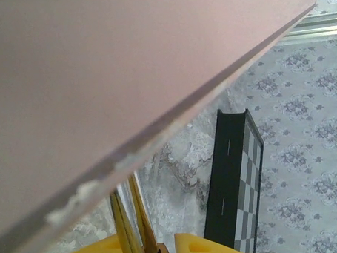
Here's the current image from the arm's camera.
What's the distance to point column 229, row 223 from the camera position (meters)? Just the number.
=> 0.373
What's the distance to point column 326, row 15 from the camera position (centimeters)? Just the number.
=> 66.6
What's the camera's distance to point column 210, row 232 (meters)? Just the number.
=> 0.379
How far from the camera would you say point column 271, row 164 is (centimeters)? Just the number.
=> 64.8
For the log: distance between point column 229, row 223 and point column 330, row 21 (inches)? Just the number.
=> 21.2
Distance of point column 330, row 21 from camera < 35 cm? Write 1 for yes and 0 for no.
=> 0
